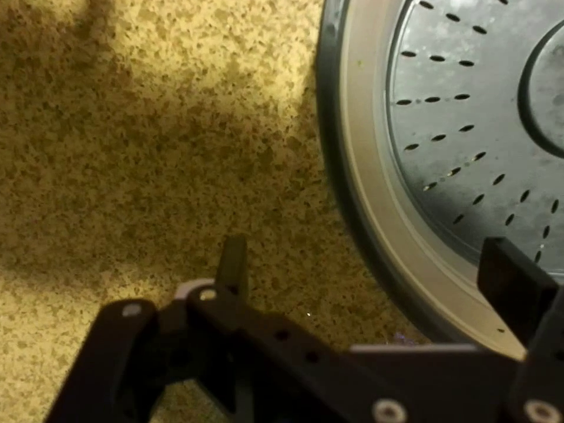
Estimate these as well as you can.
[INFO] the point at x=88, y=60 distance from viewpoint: 270 mm
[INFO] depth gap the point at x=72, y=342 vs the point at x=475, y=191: 87 mm
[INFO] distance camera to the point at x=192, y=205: 277 mm
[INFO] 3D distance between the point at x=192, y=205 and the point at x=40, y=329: 158 mm
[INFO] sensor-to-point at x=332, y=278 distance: 269 mm
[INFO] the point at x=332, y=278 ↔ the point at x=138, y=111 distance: 160 mm
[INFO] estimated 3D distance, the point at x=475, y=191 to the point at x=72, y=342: 292 mm
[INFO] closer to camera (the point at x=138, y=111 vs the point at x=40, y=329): The point at x=138, y=111
